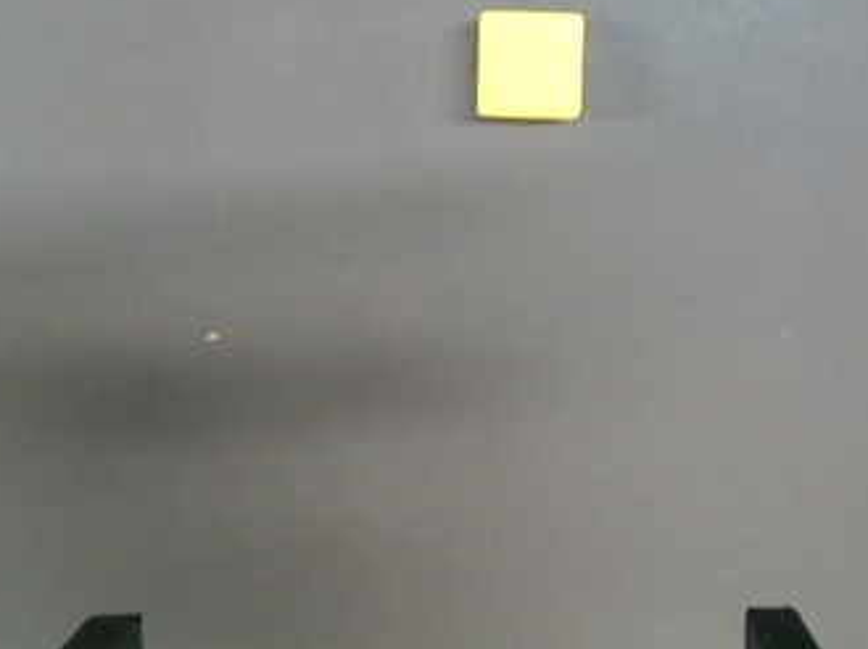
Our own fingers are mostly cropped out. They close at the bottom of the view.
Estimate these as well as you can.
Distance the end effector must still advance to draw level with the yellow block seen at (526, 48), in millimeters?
344

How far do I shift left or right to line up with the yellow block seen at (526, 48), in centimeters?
2.0 to the right

